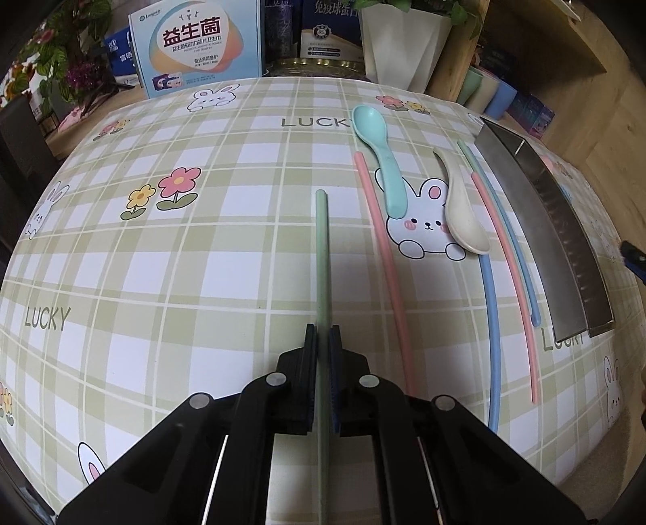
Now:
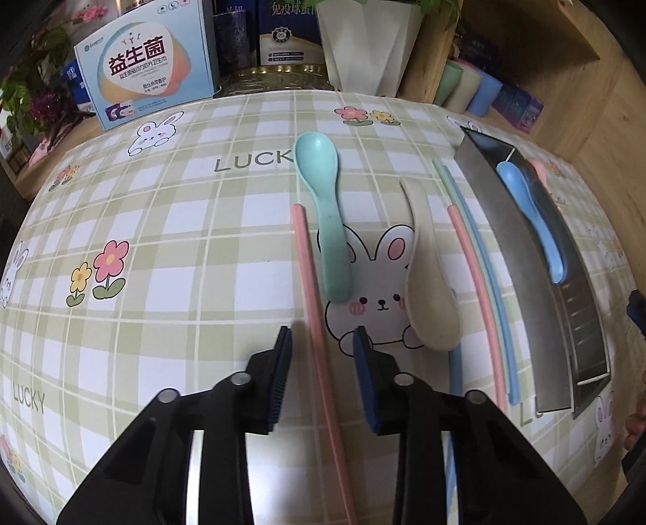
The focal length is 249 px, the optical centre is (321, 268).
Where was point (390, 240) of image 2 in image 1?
[429, 186]
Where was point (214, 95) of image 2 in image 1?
[263, 76]
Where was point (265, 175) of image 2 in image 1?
[328, 133]
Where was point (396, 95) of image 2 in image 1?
[424, 92]
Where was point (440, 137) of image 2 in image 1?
[462, 127]
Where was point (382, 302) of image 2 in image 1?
[427, 224]
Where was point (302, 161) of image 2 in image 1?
[359, 123]
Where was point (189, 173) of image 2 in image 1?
[257, 125]
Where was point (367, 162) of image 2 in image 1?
[407, 135]
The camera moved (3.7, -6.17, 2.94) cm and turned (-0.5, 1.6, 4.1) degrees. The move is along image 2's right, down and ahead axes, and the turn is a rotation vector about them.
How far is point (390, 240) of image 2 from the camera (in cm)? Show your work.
Match in image 1: (429, 186)
Lens distortion: too large to triangulate
Depth by eye ≈ 17.2 cm
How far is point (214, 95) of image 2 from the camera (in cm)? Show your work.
Match in image 1: (263, 76)
Lens distortion: too large to triangulate
Depth by eye ≈ 33.2 cm
